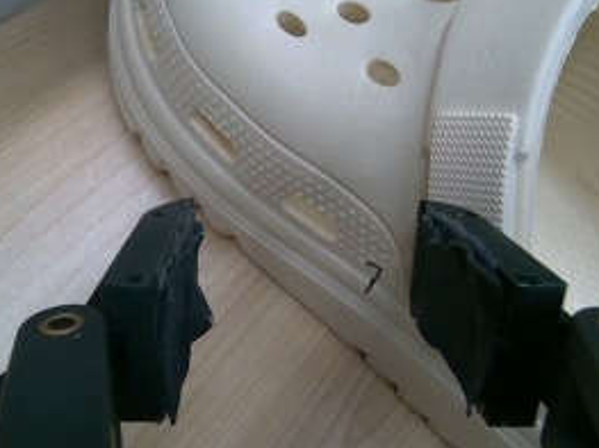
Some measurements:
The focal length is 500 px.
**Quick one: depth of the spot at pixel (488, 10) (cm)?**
11.2

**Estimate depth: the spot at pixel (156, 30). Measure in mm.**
134

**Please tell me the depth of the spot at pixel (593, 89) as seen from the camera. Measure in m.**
0.152

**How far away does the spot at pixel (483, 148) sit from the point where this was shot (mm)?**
98

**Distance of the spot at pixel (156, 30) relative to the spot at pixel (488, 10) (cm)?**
8.4

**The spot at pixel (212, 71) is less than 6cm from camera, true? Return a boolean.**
False

